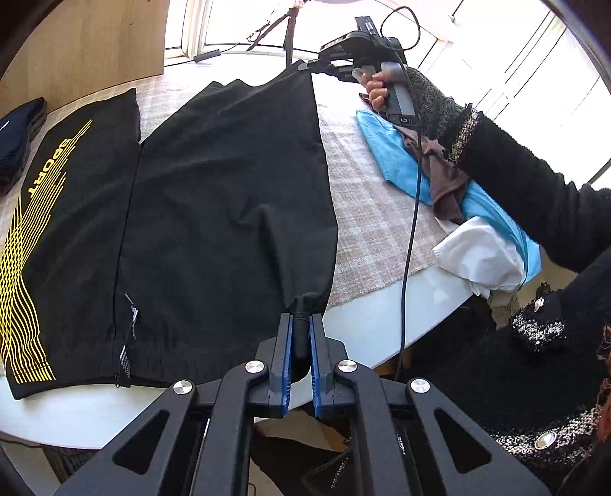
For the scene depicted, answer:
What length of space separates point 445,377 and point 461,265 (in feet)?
1.787

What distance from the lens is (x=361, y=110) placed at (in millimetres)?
402

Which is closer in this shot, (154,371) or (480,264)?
(154,371)

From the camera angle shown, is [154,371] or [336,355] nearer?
[336,355]

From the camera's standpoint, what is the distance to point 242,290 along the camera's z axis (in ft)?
0.637

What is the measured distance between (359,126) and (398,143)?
86mm

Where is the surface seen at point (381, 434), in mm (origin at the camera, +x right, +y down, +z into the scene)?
(20, 45, 43)

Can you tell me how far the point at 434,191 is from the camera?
32.7cm

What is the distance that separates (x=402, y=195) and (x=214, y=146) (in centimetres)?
28.1

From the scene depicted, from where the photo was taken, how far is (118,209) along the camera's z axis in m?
0.183

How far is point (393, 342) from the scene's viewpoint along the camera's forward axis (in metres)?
0.228

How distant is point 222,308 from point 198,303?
0.072 ft

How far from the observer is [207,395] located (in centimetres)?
6.4

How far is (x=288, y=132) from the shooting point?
26.9 centimetres

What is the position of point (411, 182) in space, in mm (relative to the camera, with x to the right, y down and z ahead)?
(184, -122, 351)

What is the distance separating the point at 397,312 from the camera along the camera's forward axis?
9.66 inches

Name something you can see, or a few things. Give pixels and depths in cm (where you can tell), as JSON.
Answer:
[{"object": "cable", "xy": [412, 229]}, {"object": "black garment", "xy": [229, 198], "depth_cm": 22.7}, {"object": "plaid pink cloth", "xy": [367, 214], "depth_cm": 29.4}, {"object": "dark bag", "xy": [17, 134]}]

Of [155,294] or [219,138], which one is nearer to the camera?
[155,294]
